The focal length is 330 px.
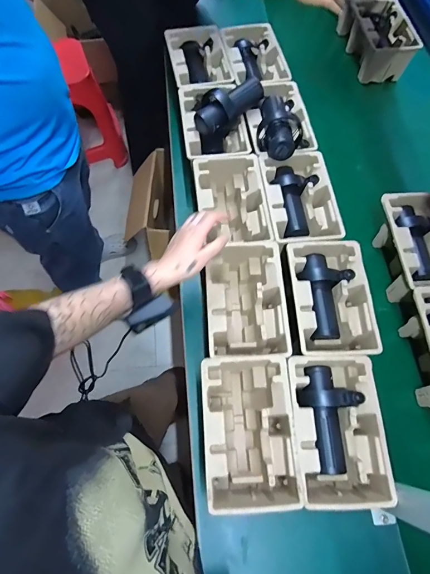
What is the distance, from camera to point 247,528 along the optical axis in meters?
0.57

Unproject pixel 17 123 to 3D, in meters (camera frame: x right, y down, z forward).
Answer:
(-0.363, -0.299, 0.615)

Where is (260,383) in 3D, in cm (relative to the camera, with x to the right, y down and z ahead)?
(8.3, 17.5, 60.8)

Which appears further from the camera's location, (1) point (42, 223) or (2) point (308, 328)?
(1) point (42, 223)

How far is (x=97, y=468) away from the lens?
0.825ft

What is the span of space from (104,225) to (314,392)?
1.57 metres

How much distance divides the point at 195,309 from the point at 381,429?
0.40 meters

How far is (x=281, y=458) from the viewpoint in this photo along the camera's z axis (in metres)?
0.54

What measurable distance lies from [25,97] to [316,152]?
0.59 m

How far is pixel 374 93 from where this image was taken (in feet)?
3.51

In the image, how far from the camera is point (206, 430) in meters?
0.53

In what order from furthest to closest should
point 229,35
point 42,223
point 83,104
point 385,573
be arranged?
point 83,104 → point 229,35 → point 42,223 → point 385,573

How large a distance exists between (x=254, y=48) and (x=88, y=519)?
1.10m

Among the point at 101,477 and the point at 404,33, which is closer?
the point at 101,477

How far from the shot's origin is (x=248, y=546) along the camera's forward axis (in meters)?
0.57

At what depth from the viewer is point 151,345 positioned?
4.685 ft

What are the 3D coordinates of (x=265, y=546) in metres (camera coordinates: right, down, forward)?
(0.087, 0.441, 0.568)

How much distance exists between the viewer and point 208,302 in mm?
611

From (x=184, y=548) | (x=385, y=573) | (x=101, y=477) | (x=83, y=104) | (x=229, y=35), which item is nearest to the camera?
(x=101, y=477)

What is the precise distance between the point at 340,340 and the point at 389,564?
1.215 feet

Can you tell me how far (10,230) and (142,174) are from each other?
701mm

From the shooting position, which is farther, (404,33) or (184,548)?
(404,33)

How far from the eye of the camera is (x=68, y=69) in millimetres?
1412
